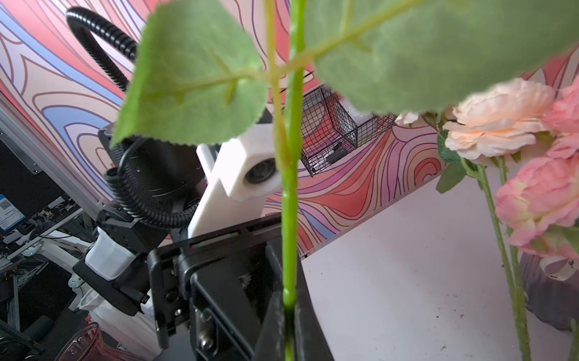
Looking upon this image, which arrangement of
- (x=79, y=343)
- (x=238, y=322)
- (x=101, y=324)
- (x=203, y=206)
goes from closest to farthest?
(x=238, y=322) < (x=203, y=206) < (x=79, y=343) < (x=101, y=324)

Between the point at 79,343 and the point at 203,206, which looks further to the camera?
the point at 79,343

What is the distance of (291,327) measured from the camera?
83mm

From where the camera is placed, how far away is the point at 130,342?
0.611m

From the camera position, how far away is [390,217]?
683mm

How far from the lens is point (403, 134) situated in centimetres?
71.2

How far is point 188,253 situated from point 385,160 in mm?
698

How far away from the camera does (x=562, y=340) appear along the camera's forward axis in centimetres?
36.7

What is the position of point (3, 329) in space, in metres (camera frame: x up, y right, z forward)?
(-1.234, -2.535, 2.119)

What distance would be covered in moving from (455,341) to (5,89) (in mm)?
950

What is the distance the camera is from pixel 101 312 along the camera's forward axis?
0.577 m

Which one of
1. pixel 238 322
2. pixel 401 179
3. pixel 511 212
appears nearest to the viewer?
pixel 238 322

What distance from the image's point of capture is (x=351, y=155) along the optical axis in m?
0.703

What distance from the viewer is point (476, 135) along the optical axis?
0.190 meters

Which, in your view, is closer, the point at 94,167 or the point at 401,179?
the point at 94,167

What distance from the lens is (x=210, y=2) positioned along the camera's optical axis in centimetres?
6.4

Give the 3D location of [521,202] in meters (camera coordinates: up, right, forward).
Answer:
(-0.013, 0.155, 0.163)

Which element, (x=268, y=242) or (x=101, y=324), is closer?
(x=268, y=242)

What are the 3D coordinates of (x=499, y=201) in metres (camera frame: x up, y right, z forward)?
(-0.014, 0.153, 0.178)

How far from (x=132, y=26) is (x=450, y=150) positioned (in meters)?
0.589

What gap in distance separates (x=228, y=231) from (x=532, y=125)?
0.224 m

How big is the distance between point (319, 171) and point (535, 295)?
1.283 ft

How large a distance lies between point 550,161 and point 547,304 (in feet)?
1.135
